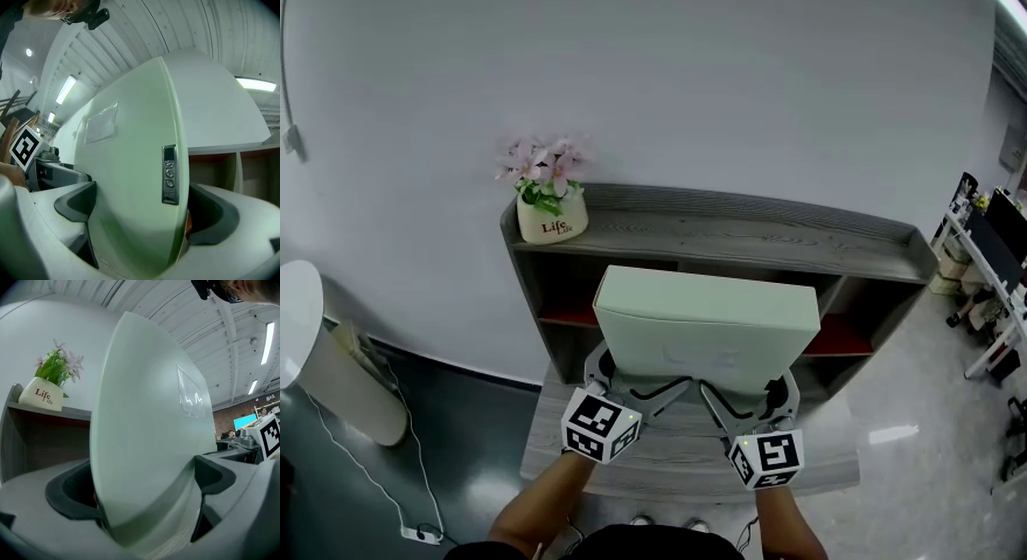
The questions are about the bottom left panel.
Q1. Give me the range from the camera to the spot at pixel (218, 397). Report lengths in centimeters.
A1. 332

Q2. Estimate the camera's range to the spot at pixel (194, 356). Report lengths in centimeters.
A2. 145

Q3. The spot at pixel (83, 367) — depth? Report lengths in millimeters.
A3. 317

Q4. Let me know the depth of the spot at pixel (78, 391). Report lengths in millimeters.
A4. 286

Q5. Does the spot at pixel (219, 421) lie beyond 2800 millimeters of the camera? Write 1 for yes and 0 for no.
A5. 1

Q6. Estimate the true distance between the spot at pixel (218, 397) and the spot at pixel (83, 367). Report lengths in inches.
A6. 217

